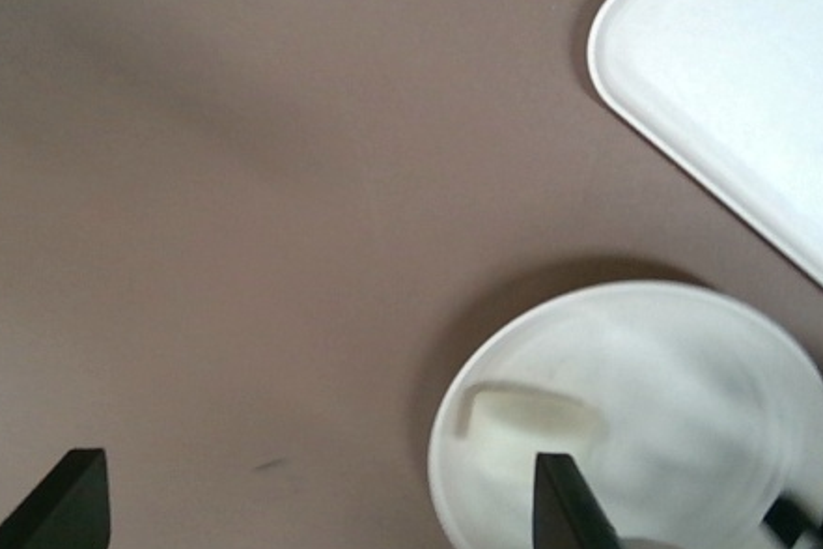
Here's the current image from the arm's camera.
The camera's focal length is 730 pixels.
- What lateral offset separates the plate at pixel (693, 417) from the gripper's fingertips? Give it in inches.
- 7.1 in to the right, approximately.
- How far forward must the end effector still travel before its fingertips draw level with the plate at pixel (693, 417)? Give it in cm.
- Around 20.7 cm to go.
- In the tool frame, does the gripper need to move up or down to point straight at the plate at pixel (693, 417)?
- Move down.
